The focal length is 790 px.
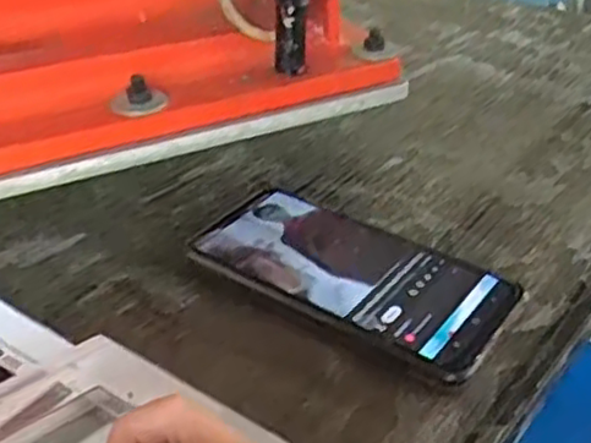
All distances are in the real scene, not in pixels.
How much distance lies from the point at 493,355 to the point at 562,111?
267mm

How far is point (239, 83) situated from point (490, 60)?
0.264 m

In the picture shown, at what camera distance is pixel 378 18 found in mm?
725

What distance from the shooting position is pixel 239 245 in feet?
1.360

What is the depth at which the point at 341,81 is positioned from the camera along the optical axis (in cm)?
47.1

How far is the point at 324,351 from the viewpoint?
14.03 inches

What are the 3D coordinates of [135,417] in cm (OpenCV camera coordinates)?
(-4.9, 6.0, 24.5)

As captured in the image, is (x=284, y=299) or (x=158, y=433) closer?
(x=158, y=433)

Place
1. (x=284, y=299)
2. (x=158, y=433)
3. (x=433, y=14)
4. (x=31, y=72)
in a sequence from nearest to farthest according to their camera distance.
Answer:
(x=158, y=433) → (x=284, y=299) → (x=31, y=72) → (x=433, y=14)

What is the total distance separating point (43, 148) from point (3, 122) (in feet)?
0.081

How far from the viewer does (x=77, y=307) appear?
393 mm

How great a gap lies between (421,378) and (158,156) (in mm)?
190

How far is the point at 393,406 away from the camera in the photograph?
33.1 cm

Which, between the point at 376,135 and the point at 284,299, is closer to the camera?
the point at 284,299

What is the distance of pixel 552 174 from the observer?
0.489 meters

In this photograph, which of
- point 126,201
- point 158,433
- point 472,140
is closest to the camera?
point 158,433

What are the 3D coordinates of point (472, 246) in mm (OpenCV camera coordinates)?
(97, 14, 430)

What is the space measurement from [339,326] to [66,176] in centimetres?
16.4

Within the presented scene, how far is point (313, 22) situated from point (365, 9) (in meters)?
0.282

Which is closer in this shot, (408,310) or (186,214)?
(408,310)

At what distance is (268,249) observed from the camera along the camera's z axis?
0.411m

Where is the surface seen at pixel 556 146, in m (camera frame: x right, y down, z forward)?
(0.173, -0.050, 0.520)

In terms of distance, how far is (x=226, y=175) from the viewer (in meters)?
0.498
